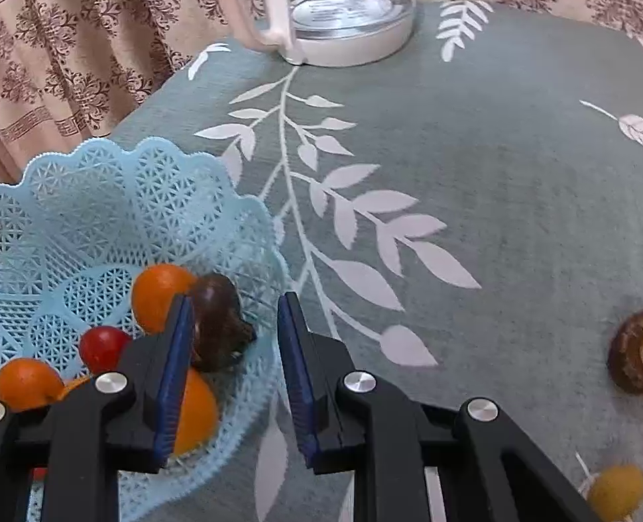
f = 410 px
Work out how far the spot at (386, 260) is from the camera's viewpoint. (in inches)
Around 9 inches
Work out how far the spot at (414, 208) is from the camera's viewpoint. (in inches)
Around 9 inches
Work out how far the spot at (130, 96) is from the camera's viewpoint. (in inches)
Around 29 inches
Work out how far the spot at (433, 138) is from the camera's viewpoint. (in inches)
Around 11 inches
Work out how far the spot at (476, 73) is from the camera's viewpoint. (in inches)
Around 12 inches
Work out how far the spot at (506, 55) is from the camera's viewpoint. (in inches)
Around 13 inches
